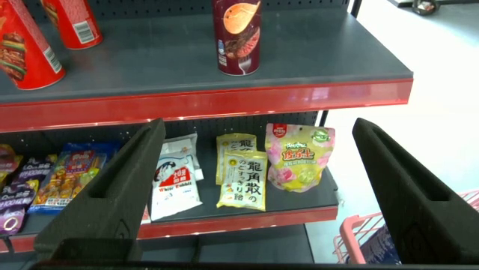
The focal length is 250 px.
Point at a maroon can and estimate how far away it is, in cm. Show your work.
Pixel: (238, 36)
Opposite edges: (215, 37), (260, 37)
Size in pixels = 260 - 215 = 45 px
Real size ≈ 6.2 cm
Depth = focal length * real size / size in pixels = 250 * 6.2 / 45 = 34.4 cm
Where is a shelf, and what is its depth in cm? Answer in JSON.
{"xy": [224, 97], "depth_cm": 35.7}
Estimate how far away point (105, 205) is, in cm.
7.3
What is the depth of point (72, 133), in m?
0.79
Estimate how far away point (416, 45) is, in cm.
234.1
